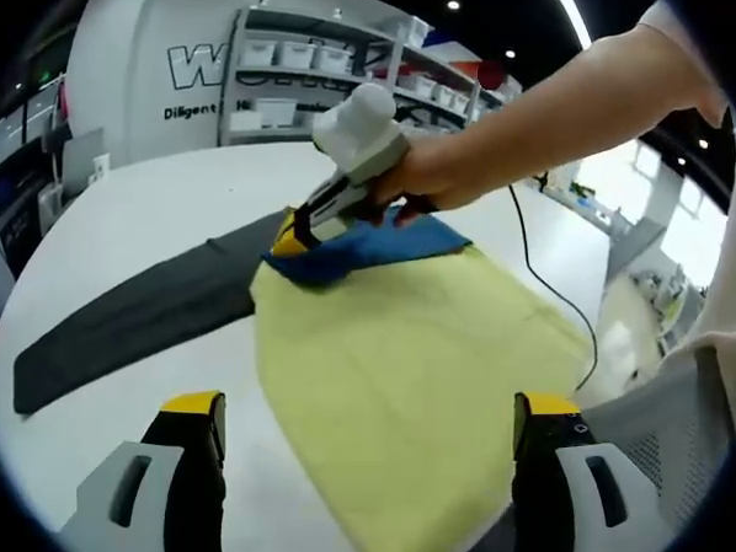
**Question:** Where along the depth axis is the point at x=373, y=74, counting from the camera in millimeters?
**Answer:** 2079 mm

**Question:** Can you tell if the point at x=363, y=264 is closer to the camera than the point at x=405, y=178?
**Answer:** No

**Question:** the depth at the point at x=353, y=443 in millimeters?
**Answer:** 143 mm

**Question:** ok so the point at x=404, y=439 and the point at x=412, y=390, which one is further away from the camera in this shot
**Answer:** The point at x=412, y=390

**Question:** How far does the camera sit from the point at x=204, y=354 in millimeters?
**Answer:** 169 mm

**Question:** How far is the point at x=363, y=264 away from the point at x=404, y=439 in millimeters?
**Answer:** 200 mm

